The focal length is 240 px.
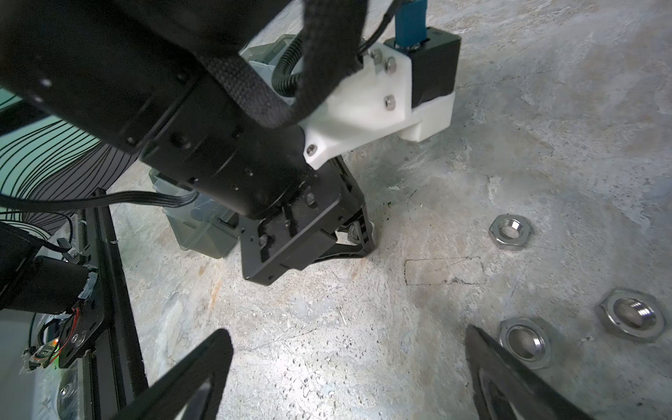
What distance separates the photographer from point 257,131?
9.9 centimetres

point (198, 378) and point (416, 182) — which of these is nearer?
point (198, 378)

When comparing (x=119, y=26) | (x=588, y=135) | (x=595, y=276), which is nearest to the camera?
(x=119, y=26)

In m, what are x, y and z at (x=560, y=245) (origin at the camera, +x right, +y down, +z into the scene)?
(0.139, 0.024, 0.153)

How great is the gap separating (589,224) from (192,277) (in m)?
0.367

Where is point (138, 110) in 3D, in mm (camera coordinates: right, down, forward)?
(-67, -29, 76)

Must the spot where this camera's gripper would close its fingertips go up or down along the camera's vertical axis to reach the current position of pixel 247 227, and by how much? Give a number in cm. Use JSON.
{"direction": "up", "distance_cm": 3.9}

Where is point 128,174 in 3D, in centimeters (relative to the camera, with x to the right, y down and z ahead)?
(-47.5, -6.4, 51.4)

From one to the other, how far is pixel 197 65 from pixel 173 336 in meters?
0.274

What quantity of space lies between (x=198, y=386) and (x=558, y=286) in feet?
0.627

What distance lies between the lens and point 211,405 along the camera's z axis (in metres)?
0.083

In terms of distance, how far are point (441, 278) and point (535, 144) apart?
128 mm

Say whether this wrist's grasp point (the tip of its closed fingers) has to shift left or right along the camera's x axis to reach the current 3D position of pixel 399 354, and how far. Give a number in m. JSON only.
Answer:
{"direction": "right", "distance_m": 0.038}

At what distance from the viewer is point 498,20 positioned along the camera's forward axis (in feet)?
0.907

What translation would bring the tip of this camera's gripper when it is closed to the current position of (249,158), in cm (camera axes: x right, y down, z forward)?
(-4.0, -6.9, 0.6)

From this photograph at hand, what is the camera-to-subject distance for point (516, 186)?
181 mm

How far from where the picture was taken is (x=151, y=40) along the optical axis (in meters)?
0.071

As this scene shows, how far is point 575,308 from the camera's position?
137 mm

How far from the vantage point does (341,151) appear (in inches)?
4.60

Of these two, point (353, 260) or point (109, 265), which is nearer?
point (353, 260)

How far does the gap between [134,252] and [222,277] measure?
0.206 metres

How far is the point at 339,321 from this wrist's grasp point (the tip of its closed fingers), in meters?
0.098

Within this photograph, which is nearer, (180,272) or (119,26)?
(119,26)

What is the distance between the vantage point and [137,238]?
37.0 centimetres

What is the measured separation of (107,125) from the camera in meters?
0.077

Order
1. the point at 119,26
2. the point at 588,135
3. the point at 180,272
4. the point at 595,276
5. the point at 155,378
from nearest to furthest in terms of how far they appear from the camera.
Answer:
the point at 119,26
the point at 595,276
the point at 588,135
the point at 155,378
the point at 180,272

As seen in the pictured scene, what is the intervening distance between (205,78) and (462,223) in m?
0.181
